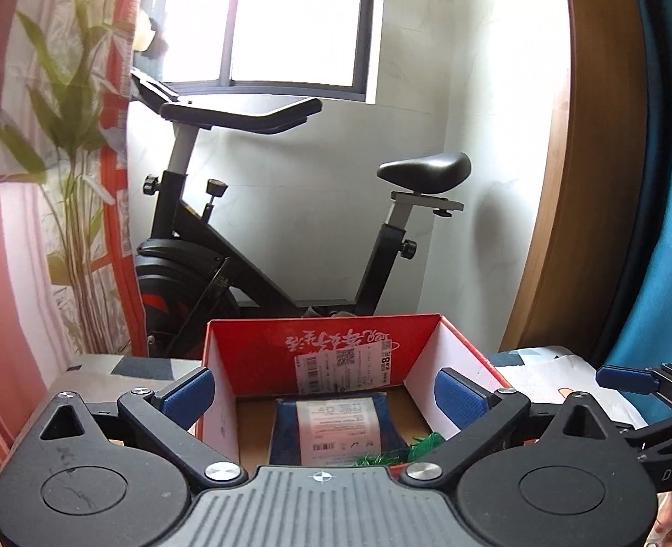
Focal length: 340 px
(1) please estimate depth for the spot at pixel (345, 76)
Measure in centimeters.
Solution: That's 111.7 centimetres.
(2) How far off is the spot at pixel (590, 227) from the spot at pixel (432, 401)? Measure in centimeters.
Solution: About 54.0 centimetres.
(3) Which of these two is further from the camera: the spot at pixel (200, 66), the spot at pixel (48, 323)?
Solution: It's the spot at pixel (200, 66).
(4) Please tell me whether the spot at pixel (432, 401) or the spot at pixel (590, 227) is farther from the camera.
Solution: I think the spot at pixel (590, 227).
